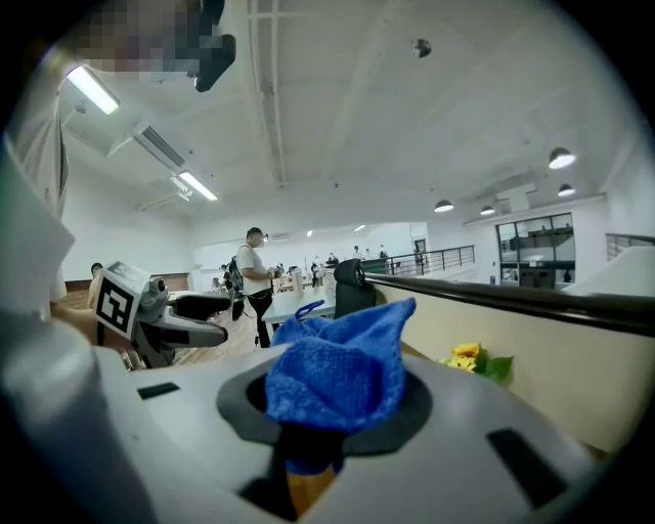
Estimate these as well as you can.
If you measured from the camera, would the surface at 409,176 or the surface at 253,139 be closer?
the surface at 253,139
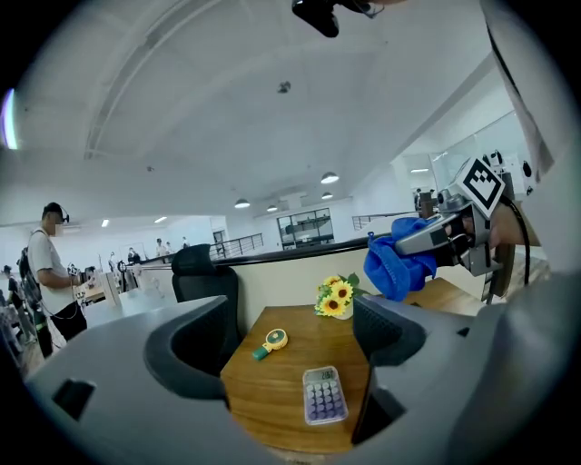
If you measured from the camera, would the yellow-and-green handheld fan @ 271,342 or the cloth @ 398,257 be closer?
the cloth
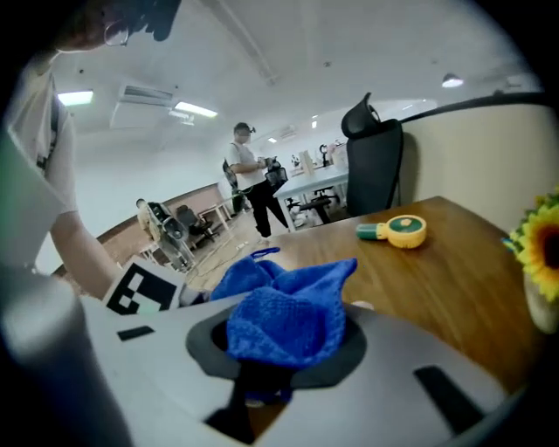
If you measured from the camera, would the surface at 365,244 or the surface at 215,231 be closer?
the surface at 365,244
